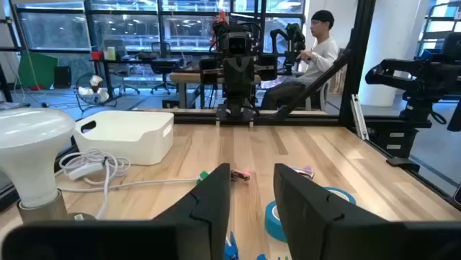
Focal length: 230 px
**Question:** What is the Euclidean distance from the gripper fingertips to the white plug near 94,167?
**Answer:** 16.8 in

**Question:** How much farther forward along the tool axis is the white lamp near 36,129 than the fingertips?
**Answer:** 4.3 in

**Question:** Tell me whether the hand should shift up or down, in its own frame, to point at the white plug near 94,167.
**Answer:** down

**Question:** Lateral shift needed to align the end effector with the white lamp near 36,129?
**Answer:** left by 7.7 in

